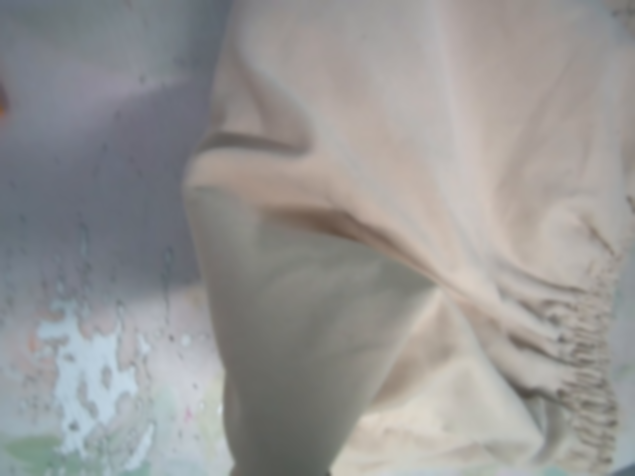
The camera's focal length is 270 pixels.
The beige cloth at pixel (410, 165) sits 0.157 meters from the camera.
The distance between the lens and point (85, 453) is 0.138 meters.
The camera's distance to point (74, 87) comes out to 0.126 meters.
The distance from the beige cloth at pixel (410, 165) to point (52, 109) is 0.187 meters.
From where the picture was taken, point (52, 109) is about 0.124 meters away.
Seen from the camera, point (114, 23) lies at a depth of 0.130 meters.
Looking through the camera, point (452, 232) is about 0.176 meters away.
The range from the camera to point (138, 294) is 0.141 meters.
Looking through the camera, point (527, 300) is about 0.208 meters away.
